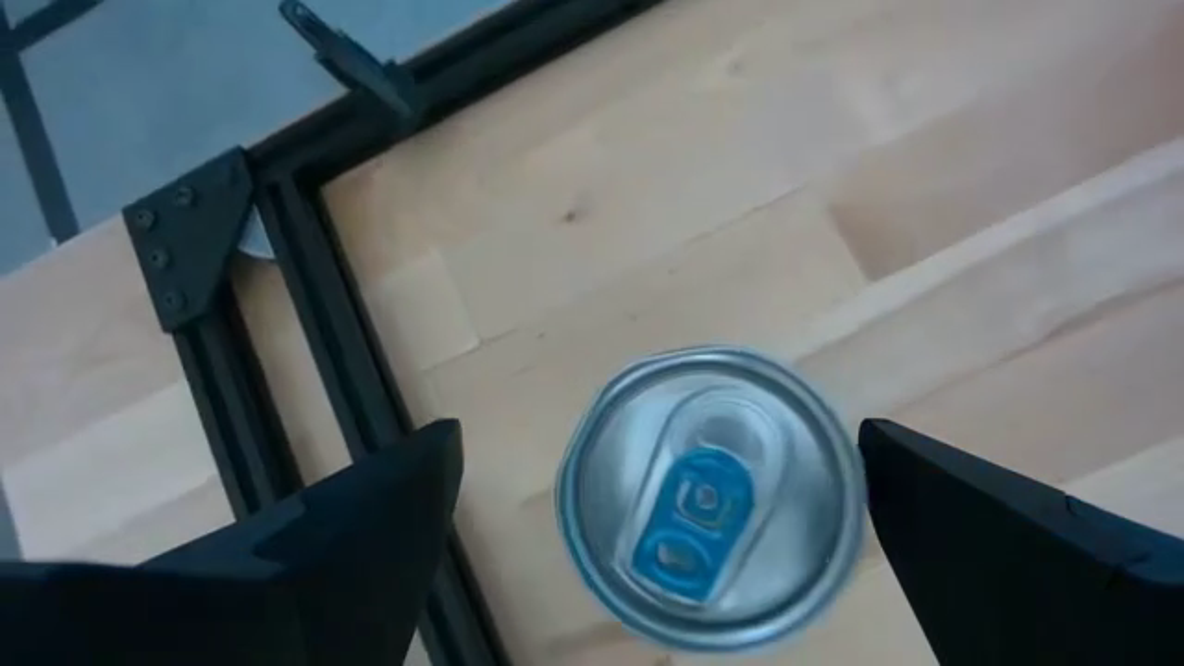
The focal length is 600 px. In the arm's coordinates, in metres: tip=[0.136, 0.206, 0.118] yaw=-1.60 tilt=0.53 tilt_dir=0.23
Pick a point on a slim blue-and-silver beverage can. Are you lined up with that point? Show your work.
Slim blue-and-silver beverage can: pixel (713, 498)
Where the gripper would land: (652, 444)
Gap right in the image: about 0.010 m
Gap up in the image: about -0.009 m
Image right, in the arm's axes = (cos(yaw), sin(yaw)) = (cos(-1.60), sin(-1.60)) = (-0.029, -1.000)
Image up, in the arm's axes = (-sin(yaw), cos(yaw)) = (1.000, -0.029)
Move = gap right * image right + gap up * image up = 0.010 * (-0.029, -1.000) + (-0.009) * (1.000, -0.029) = (-0.009, -0.010) m
Goal = tip + move = (0.136, 0.206) + (-0.009, -0.010) = (0.127, 0.196) m
Length of the move = sqrt((-0.009)^2 + (-0.010)^2) = 0.013 m
Lined up (within 0.02 m)? 0.013 < 0.02, so yes
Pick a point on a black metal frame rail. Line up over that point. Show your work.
Black metal frame rail: pixel (354, 396)
Where the gripper would land: (652, 444)
Gap right in the image: about -0.127 m
Gap up in the image: about 0.016 m
Image right, in the arm's axes = (cos(yaw), sin(yaw)) = (cos(-1.60), sin(-1.60)) = (-0.029, -1.000)
Image up, in the arm's axes = (-sin(yaw), cos(yaw)) = (1.000, -0.029)
Move = gap right * image right + gap up * image up = -0.127 * (-0.029, -1.000) + 0.016 * (1.000, -0.029) = (0.020, 0.127) m
Goal = tip + move = (0.136, 0.206) + (0.020, 0.127) = (0.156, 0.333) m
Length of the move = sqrt(0.020^2 + 0.127^2) = 0.129 m
Lined up already (within 0.02 m)? 0.129 >= 0.02, so no
